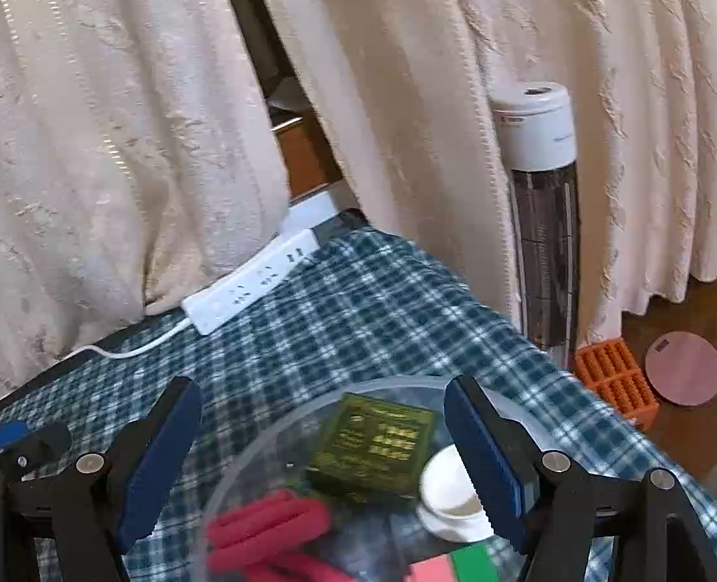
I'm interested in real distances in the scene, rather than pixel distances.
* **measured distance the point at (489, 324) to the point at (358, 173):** 300 mm
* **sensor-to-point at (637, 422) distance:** 769 mm
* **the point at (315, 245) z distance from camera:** 512 mm
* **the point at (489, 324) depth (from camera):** 326 mm
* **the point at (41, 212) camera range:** 347 mm
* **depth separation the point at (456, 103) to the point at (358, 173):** 122 mm
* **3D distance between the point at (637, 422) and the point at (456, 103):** 862 mm
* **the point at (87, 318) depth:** 488 mm
